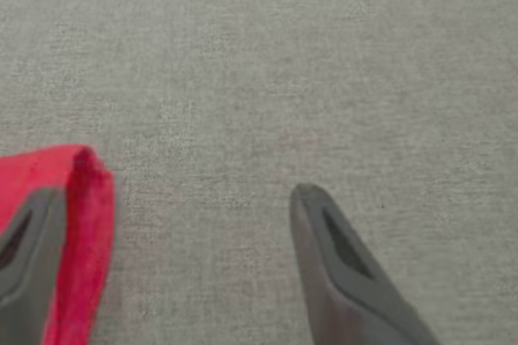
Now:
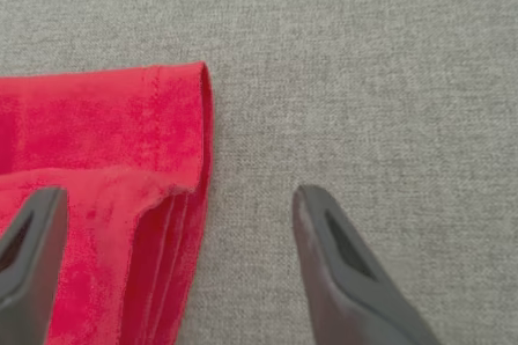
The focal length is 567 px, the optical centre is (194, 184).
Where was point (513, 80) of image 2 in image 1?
out of view
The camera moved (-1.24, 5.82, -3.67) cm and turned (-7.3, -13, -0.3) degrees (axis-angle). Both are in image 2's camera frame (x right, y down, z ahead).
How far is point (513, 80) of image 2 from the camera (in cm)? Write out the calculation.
Same point in image 1: out of view, so can't triangulate
Depth ≈ 14.7 cm
